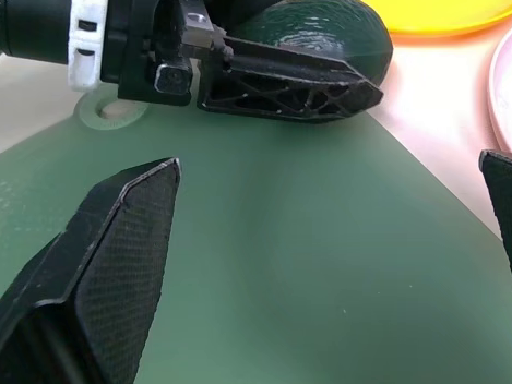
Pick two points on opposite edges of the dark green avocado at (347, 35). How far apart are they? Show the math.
True span ≈ 6.2 cm
Edges: (268, 8), (392, 50)
Span in pixels = sqrt((392 - 268)^2 + (50 - 8)^2) = 131 px
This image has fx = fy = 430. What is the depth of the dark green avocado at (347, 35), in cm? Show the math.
Depth = focal length * true span / span in pixels = 430 * 6.2 / 131 = 20.4 cm
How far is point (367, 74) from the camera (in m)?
0.197
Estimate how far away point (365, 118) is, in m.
0.218
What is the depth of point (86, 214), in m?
0.068
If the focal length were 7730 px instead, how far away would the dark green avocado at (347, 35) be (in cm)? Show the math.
Depth = focal length * true span / span in pixels = 7730 * 6.2 / 131 = 365.8 cm
